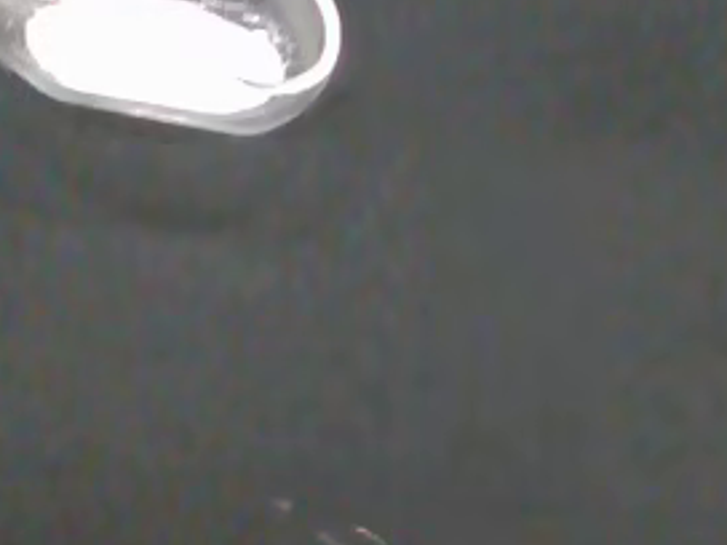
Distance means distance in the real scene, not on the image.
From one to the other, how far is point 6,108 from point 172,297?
0.155 feet

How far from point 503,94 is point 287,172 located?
0.046 m

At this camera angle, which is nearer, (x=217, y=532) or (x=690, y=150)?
(x=217, y=532)

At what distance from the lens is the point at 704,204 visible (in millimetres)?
304

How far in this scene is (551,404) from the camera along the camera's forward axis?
277 mm

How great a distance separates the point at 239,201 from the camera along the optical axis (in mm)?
288

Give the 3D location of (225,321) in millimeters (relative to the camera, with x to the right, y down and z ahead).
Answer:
(-23, 8, 276)

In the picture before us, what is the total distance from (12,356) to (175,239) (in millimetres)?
35

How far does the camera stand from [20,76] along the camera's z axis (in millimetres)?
294

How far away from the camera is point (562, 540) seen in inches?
10.42

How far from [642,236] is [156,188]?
88mm

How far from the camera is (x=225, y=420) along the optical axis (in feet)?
0.874

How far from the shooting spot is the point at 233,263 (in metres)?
0.282

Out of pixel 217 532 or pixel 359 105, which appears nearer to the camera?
pixel 217 532

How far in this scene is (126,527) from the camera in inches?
10.04

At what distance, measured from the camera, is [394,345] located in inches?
10.95

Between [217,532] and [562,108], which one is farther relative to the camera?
[562,108]

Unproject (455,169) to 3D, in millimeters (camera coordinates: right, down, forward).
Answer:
(17, -19, 299)

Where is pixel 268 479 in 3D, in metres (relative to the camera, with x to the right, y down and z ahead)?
(-0.015, 0.033, 0.262)

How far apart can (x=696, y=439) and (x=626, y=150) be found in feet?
0.196
